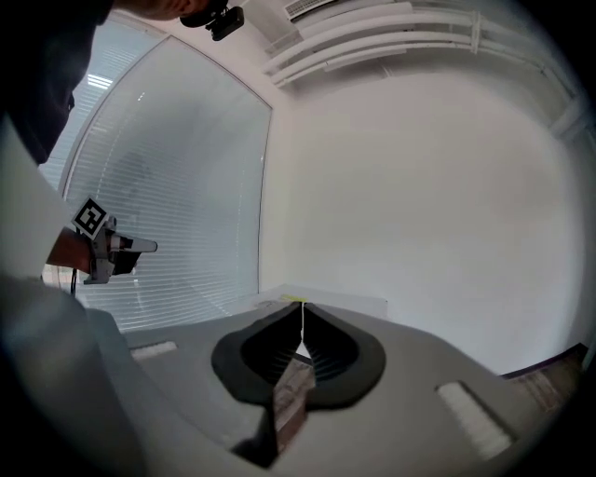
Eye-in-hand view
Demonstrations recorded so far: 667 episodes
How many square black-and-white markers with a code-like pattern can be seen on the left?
One
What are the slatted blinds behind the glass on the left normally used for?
Blocking light and giving privacy
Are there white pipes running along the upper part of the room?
Yes, white pipes run along the top of the room.
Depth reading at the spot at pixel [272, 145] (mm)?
1035 mm.
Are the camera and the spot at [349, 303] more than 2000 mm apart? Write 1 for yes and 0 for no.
0
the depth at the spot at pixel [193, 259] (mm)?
625 mm.
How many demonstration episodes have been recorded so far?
667 episodes
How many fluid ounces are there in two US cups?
Two US cups contain 16 US fluid ounces.
